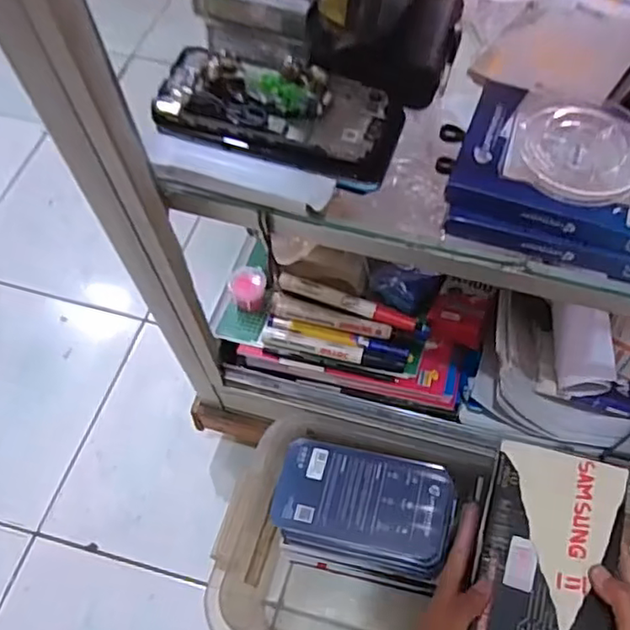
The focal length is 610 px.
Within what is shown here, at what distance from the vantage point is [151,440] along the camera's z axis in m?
0.788

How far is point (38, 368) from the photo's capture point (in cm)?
84.7

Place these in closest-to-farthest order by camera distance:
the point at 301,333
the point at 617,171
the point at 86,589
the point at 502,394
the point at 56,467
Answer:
the point at 617,171
the point at 502,394
the point at 301,333
the point at 86,589
the point at 56,467

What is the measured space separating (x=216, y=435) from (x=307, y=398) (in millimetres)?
209

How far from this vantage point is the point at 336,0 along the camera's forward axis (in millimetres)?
424

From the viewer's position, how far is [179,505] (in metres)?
0.744

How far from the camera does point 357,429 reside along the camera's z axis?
0.602m

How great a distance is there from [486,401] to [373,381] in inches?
4.59

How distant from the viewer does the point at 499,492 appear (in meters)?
0.425

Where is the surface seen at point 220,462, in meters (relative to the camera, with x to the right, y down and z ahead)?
(-0.115, 0.184, 0.763)

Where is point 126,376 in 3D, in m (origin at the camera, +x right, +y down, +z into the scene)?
(-0.246, 0.084, 0.834)

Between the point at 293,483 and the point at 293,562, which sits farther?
the point at 293,562

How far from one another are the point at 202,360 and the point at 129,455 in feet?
0.928

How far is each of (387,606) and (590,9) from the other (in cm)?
60.7

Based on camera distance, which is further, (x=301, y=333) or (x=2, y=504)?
(x=2, y=504)

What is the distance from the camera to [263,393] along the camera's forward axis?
0.619m

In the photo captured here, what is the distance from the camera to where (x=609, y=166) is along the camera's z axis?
14.76 inches

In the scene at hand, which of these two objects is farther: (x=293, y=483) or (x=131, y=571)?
(x=131, y=571)

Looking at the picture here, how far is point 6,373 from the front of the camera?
0.849 m

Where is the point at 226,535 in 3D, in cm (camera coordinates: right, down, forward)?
(-7.9, 20.1, 55.4)

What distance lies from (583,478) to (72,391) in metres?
0.649

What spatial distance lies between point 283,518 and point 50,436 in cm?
36.8

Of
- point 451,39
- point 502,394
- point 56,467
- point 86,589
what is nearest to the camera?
point 451,39
